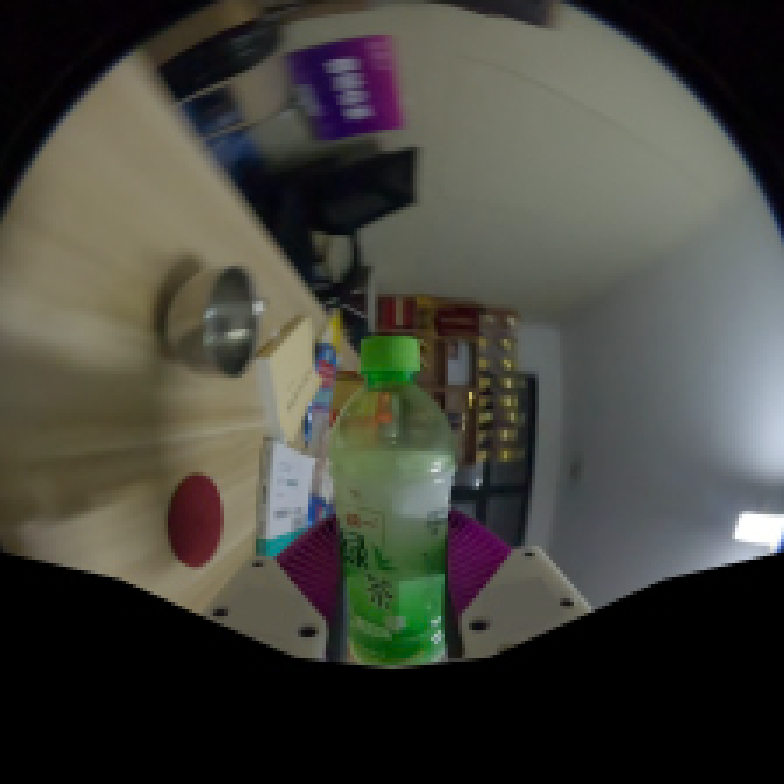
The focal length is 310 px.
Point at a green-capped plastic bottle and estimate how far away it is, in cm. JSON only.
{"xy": [390, 446], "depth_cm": 10.1}
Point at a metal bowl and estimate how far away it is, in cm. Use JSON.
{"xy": [208, 299], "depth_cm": 16.6}
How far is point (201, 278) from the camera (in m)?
0.173
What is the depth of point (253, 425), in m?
0.351
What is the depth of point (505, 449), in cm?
330.9
